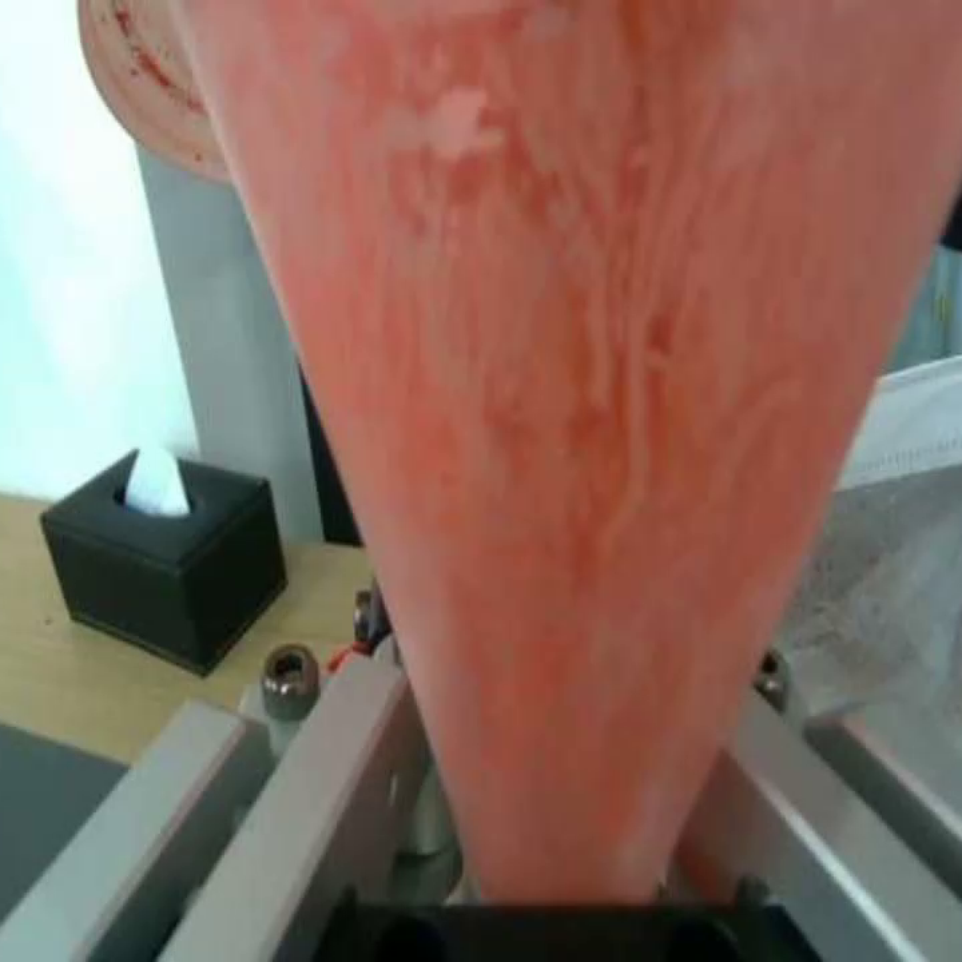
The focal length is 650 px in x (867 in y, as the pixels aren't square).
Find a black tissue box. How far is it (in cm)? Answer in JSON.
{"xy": [178, 585], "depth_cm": 55.2}
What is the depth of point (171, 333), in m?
0.711
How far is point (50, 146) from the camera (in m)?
0.687
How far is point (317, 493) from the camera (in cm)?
89.6
